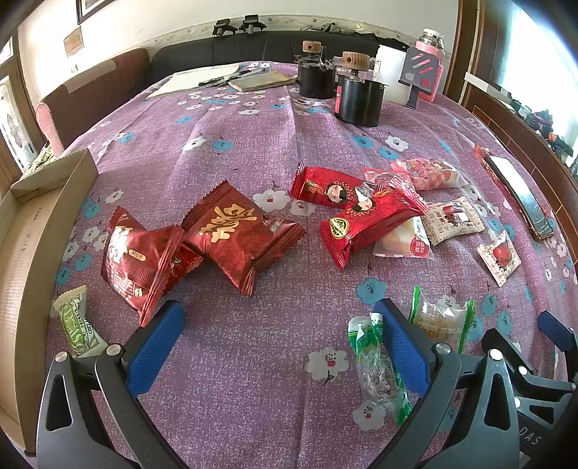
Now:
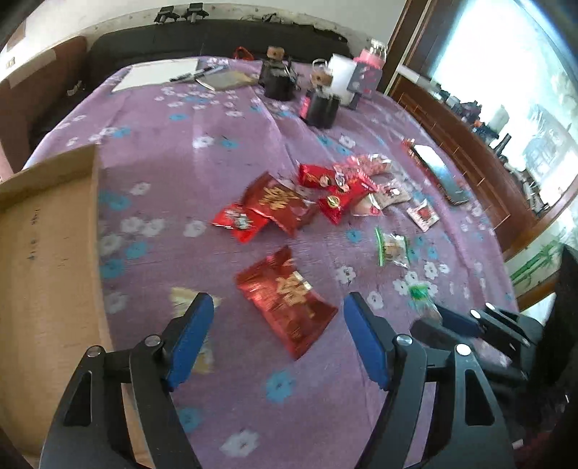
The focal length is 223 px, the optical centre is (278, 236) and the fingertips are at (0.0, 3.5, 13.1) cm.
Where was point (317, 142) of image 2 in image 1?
[349, 142]
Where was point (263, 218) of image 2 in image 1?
[195, 256]
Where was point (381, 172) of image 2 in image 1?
[442, 186]
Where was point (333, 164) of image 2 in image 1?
[364, 170]
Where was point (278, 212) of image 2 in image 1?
[219, 245]
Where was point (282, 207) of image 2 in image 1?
[226, 237]
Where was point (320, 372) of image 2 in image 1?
out of view
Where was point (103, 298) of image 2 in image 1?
[46, 301]
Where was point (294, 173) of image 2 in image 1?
[294, 180]
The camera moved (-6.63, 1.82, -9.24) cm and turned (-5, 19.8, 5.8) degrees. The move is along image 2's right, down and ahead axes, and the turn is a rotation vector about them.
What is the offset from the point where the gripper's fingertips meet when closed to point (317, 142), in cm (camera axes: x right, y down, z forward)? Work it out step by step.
Match in image 1: (349, 142)
Lens distortion: large, but it has little effect on this depth
Corrected for the turn = (349, 142) rotated by (5, -19.8, -5.8) degrees = (260, 120)
Parallax in x = 260 − 317 = -57 px
Pixels from centre = 260 − 278 = -18 px
Depth = (focal length × move right − pixels from centre × move ahead) ÷ parallax = (223 × (-6.63) − (-18) × (-9.24)) ÷ (-57) = (-1478.49 − 166.32) ÷ (-57) = -1644.81 ÷ (-57) = 28.9 cm
Right of the camera ≈ 5.5 cm
Down from the camera ≈ -13.2 cm
Offset = (right, down, depth) − fingertips = (5.5, -13.2, 28.9) − (0.0, 3.5, 13.1) = (5.5, -16.7, 15.8) cm
Would closing now pinch that exact spot? no
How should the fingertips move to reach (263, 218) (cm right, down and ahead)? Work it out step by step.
Match in image 1: (195, 256)
Lens distortion: small
Corrected for the turn = (195, 256) rotated by (5, -19.8, -5.8) degrees = (93, 253)
Parallax in x = 93 − 263 = -170 px
Pixels from centre = 93 − 278 = -185 px
Depth = (focal length × move right − pixels from centre × move ahead) ÷ parallax = (223 × (-6.63) − (-185) × (-9.24)) ÷ (-170) = (-1478.49 − 1709.4) ÷ (-170) = -3187.89 ÷ (-170) = 18.8 cm
Right of the camera = (x − centre x) × depth ÷ focal length = (263 − 278) × 18.8 ÷ 223 = -1.3 cm
Down from the camera = (y − centre y) × depth ÷ focal length = (218 − 236) × 18.8 ÷ 223 = -1.5 cm
Offset = (right, down, depth) − fingertips = (-1.3, -1.5, 18.8) − (0.0, 3.5, 13.1) = (-1.3, -5.0, 5.7) cm
Would closing now pinch that exact spot? no
